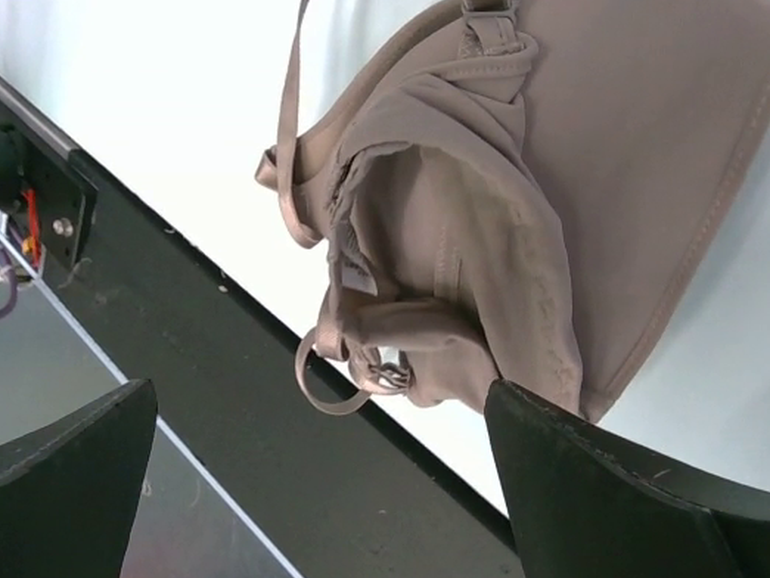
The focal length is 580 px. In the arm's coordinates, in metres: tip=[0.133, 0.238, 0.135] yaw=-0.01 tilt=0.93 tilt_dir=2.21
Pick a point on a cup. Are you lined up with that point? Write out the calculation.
Cup: pixel (542, 187)
Going straight down, the gripper lands at: (434, 336)
Gap right in the image ≈ 0.034 m
Gap up in the image ≈ 0.049 m
Image right, in the arm's axes = (cos(yaw), sin(yaw)) = (cos(-0.01), sin(-0.01)) = (1.000, -0.010)
Image up, in the arm's axes = (-sin(yaw), cos(yaw)) = (0.010, 1.000)
Move = gap right × image right + gap up × image up = 0.034 × (1.000, -0.010) + 0.049 × (0.010, 1.000) = (0.034, 0.049) m
Goal = tip + move = (0.133, 0.238) + (0.034, 0.049) = (0.167, 0.287) m
Distance to move = √(0.034² + 0.049²) = 0.060 m
Lined up (within 0.02 m)? 0.060 ≥ 0.02, so no
